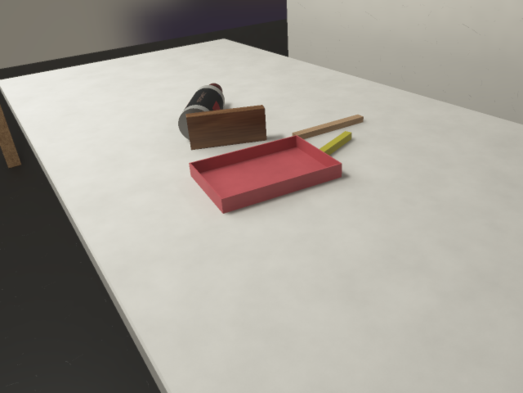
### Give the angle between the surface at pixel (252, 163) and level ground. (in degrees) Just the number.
2

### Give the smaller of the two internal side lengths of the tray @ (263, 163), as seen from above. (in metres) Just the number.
0.107

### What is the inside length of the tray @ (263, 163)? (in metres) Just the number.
0.159

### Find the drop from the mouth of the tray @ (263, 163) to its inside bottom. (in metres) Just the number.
0.017

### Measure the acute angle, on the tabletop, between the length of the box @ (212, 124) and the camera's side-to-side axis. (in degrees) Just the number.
11

